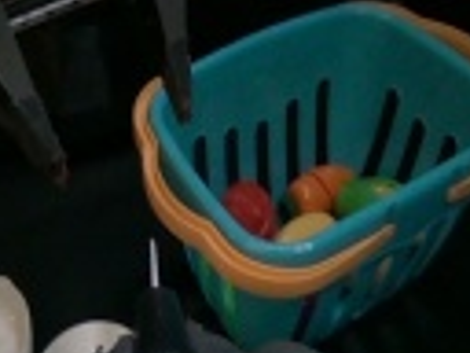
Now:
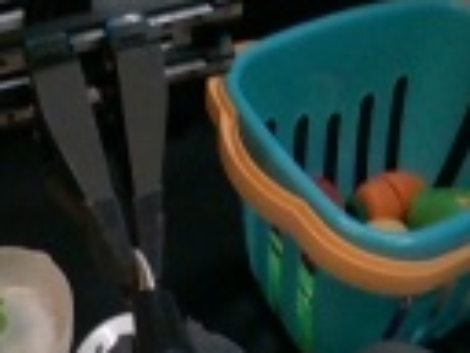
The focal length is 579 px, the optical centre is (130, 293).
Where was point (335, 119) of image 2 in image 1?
[264, 126]
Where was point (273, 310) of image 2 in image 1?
[211, 308]
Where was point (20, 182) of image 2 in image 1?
out of view
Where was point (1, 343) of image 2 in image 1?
out of view
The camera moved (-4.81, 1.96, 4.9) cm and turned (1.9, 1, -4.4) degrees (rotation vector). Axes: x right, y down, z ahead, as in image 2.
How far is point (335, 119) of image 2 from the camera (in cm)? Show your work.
Match in image 1: (264, 126)
Lens distortion: small, but non-square pixels can throw off triangulation
Depth by eye ≈ 45.1 cm
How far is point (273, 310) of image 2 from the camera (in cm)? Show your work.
Match in image 1: (211, 308)
Lens distortion: small
With the camera's turn undone = (211, 308) rotated by (-1.9, -1, 4.4) degrees = (199, 333)
Shift in x = 199 - 273 = -74 px
Pixels from centre = 199 - 130 = 69 px
Depth = (focal length · move right - pixels from centre · move ahead) / shift = (579 · (-4.81) - 69 · 4.9) / (-74) = (-2784.99 - 338.1) / (-74) = -3123.09 / (-74) = 42.2 cm
